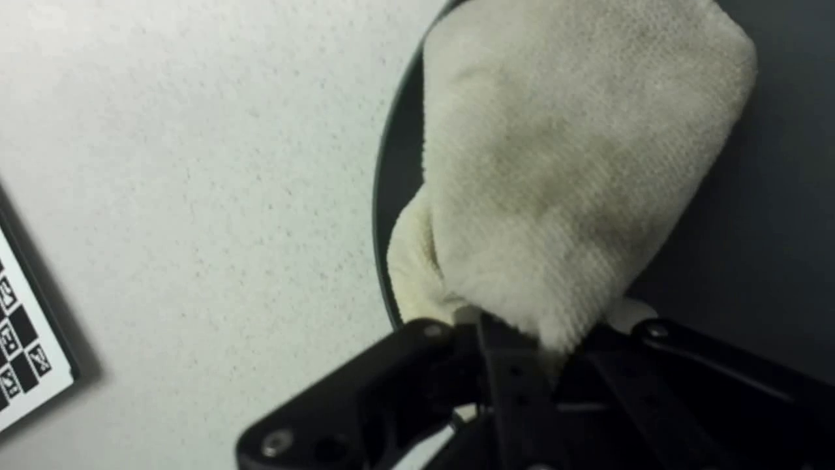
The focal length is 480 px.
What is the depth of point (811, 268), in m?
0.175
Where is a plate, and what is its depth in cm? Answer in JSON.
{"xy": [764, 241], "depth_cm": 18.0}
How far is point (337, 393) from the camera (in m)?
0.097
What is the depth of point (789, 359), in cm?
18.5
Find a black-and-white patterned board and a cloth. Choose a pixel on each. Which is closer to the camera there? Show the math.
Black-and-white patterned board: pixel (25, 340), depth ≈ 38.8 cm
Cloth: pixel (574, 150), depth ≈ 12.6 cm
Compare the depths: 12.6 < 38.8
Closer: cloth
